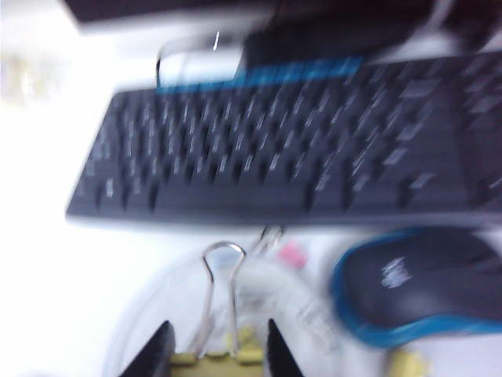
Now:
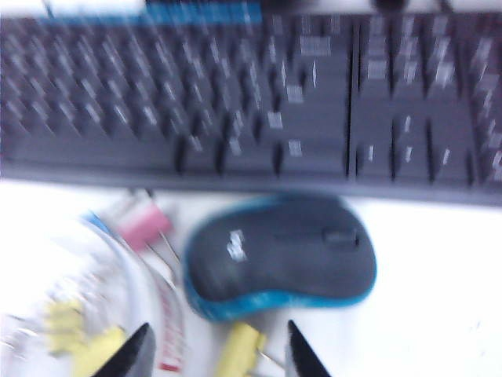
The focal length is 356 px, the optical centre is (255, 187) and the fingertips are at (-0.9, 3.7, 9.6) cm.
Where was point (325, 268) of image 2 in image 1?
[485, 293]
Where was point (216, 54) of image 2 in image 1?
[323, 104]
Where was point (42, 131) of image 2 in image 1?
[174, 182]
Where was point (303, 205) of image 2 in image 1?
[443, 234]
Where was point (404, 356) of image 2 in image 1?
out of view
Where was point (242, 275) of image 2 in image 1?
[411, 301]
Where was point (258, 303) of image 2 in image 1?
[429, 328]
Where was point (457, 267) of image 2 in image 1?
out of view
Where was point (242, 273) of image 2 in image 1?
[410, 300]
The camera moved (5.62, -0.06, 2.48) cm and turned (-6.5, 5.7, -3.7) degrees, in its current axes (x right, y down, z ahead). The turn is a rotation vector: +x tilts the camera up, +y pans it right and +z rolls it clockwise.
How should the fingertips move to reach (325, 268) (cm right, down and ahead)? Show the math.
Same point in image 1: (485, 293)
Lens distortion: small
Corrected for the turn = (485, 293) rotated by (6.5, -5.7, 3.7) degrees = (427, 258)
Parallax in x = 427 - 325 = 102 px
Pixels from centre = 427 - 255 = 172 px
Depth = (focal length * move right - pixels from centre * move ahead) / parallax = (356 * 5.62 - 172 * 2.48) / 102 = (2000.72 - 426.56) / 102 = 1574.16 / 102 = 15.4 cm
Right of the camera = (x - centre x) * depth / focal length = (325 - 255) * 15.4 / 356 = 3.0 cm
Down from the camera = (y - centre y) * depth / focal length = (268 - 187) * 15.4 / 356 = 3.5 cm
Offset = (right, down, depth) - fingertips = (3.0, 3.5, 15.4) - (-0.9, 3.7, 9.6) = (3.9, -0.2, 5.8) cm
Would closing now pinch that exact spot? no
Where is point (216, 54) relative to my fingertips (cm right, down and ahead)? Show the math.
Same point in image 1: (323, 104)
Lens distortion: small
Corrected for the turn = (323, 104) rotated by (6.5, -5.7, 3.7) degrees = (295, 65)
Parallax in x = 295 - 216 = 79 px
Pixels from centre = 295 - 255 = 40 px
Depth = (focal length * move right - pixels from centre * move ahead) / parallax = (356 * 5.62 - 40 * 2.48) / 79 = (2000.72 - 99.2) / 79 = 1901.52 / 79 = 24.1 cm
Right of the camera = (x - centre x) * depth / focal length = (216 - 255) * 24.1 / 356 = -2.6 cm
Down from the camera = (y - centre y) * depth / focal length = (54 - 187) * 24.1 / 356 = -9.0 cm
Offset = (right, down, depth) - fingertips = (-2.6, -9.0, 24.1) - (-0.9, 3.7, 9.6) = (-1.7, -12.7, 14.5) cm
Would closing now pinch that exact spot? no
